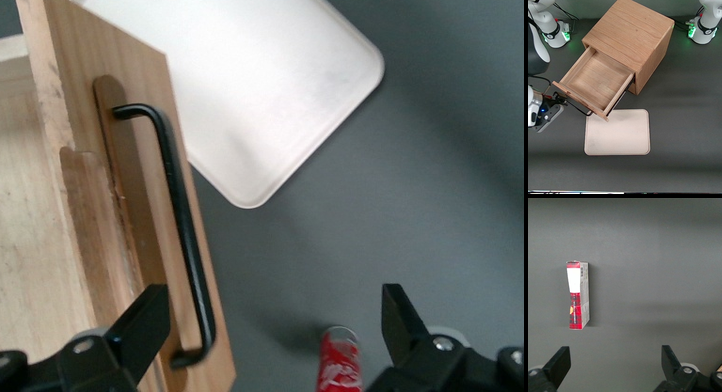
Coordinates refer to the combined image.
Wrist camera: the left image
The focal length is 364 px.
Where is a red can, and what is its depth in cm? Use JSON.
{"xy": [339, 358], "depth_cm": 42.4}
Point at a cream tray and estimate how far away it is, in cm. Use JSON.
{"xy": [243, 72], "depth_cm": 47.5}
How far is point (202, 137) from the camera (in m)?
0.49
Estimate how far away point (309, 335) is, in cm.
49.7
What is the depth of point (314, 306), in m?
0.49
